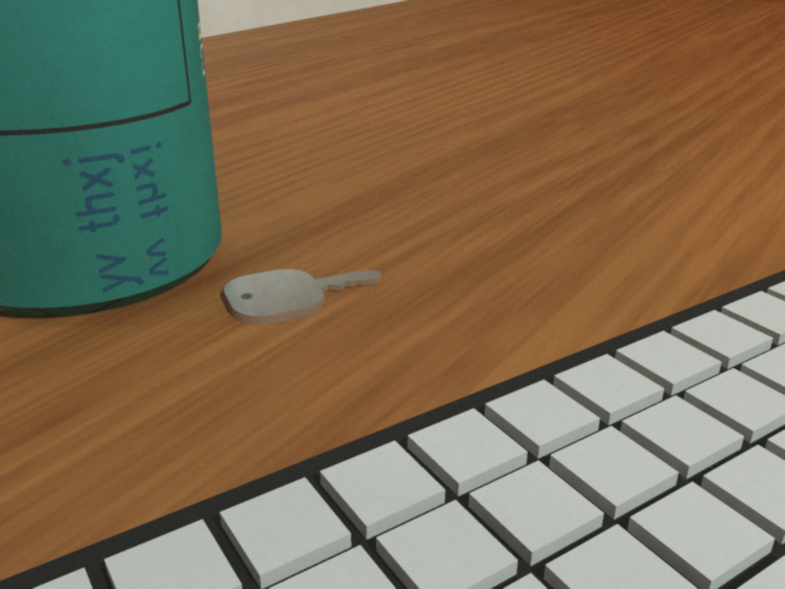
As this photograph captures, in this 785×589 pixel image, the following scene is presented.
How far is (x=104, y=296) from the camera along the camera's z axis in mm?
218

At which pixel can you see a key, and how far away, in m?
(285, 294), 0.229 m

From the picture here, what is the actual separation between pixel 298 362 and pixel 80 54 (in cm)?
9.3

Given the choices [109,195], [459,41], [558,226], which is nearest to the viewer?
[109,195]

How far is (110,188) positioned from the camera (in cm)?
20.6

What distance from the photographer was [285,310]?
221 mm

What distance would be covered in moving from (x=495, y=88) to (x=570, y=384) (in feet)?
1.131

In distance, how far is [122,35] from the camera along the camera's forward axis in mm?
194

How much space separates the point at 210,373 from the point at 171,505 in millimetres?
47

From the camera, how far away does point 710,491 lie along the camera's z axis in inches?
5.45

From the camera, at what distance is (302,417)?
0.181m

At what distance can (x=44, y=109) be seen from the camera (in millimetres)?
191

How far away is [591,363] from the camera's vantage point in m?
0.171

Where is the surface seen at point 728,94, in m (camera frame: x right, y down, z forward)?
(0.202, -0.120, 0.466)

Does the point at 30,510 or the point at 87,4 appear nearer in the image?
the point at 30,510

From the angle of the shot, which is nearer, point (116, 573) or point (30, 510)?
point (116, 573)

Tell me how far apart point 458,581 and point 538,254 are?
0.161 meters

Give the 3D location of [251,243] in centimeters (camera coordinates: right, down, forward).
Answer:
(-4.9, -1.8, 26.9)
